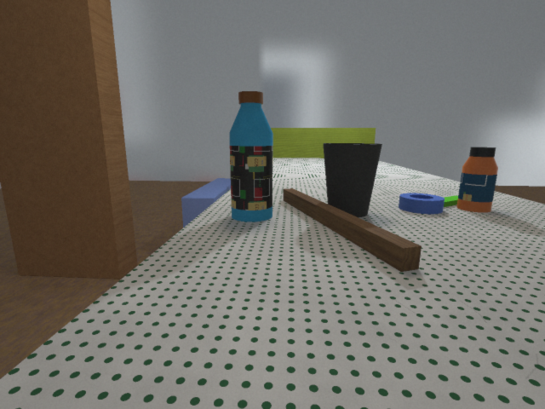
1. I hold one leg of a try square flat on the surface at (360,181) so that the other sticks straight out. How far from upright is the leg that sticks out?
Approx. 83°
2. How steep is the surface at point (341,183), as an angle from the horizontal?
Approx. 83°
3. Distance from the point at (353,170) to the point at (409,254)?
Approx. 16.2 cm
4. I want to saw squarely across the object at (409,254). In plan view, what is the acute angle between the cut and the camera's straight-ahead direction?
Approx. 73°
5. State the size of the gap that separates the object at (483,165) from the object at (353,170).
Approx. 14.1 cm
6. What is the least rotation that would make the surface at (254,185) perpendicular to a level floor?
Approx. 0°
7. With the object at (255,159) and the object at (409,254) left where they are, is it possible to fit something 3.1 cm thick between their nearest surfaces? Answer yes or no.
Yes
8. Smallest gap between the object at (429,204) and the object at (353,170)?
Approx. 5.7 cm
